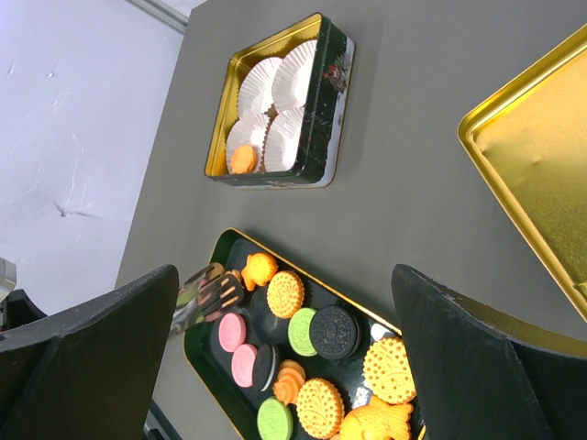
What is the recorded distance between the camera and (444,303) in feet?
0.33

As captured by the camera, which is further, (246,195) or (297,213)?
(246,195)

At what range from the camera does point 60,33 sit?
672 mm

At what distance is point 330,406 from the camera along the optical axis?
30.0 centimetres

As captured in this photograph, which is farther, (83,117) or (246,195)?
(83,117)

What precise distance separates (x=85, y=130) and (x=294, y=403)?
68.0cm

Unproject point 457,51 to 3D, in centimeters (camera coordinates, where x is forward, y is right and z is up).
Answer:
(30.1, 13.9, 14.5)

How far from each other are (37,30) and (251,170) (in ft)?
1.77

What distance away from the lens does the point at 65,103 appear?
69.6 cm

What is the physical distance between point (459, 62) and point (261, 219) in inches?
10.43

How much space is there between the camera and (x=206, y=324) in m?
0.48

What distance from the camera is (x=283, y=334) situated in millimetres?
372

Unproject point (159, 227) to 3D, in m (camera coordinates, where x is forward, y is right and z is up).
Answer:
(0.652, -0.244, -0.009)

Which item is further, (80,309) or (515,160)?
(515,160)

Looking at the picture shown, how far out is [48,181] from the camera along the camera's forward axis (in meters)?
0.70

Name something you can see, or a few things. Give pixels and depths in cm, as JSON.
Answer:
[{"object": "tin", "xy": [332, 92], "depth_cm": 36.4}, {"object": "gold lid", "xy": [541, 165], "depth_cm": 23.7}]

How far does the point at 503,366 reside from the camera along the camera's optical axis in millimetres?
72

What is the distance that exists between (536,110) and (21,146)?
2.618 ft
